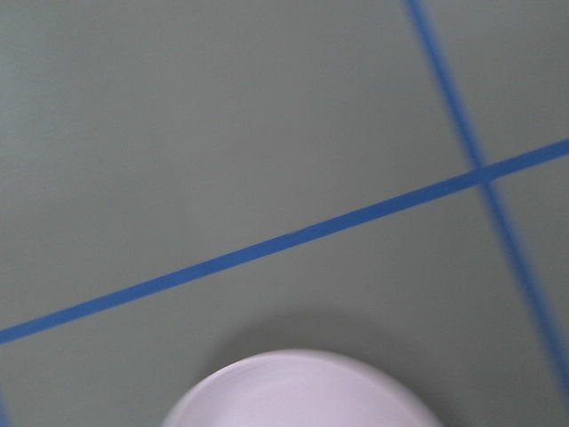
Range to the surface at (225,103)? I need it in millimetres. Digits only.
301
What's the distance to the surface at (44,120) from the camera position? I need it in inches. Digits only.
12.3
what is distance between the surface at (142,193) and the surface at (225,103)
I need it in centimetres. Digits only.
9.0
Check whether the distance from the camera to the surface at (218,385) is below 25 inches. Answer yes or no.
Yes.
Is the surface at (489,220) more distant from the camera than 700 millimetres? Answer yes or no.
No.
